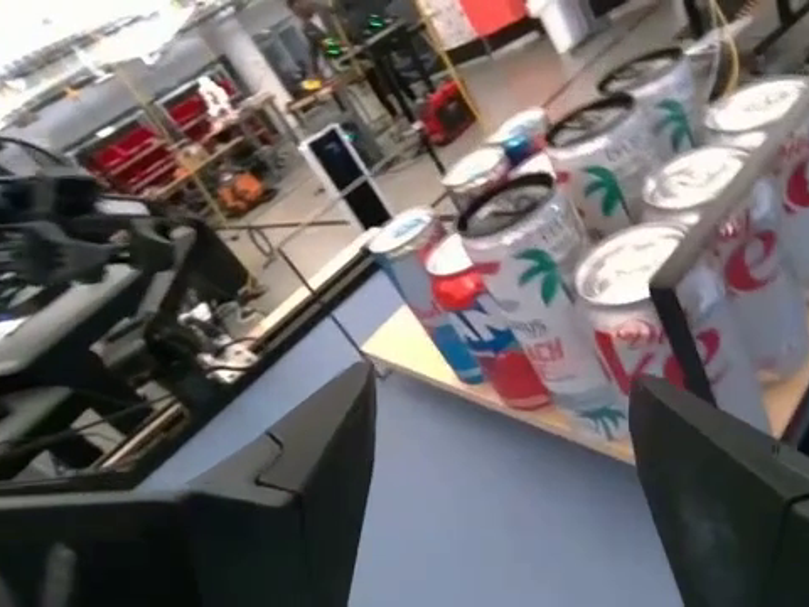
If a vertical line is drawn on the image halfway between the red can located at (462, 297) and the free can located at (616, 270), is the red can located at (462, 297) to its left or right?
left
Would a robot that believes the red can located at (462, 297) is further right than the free can located at (616, 270) in this view be mistaken?
yes
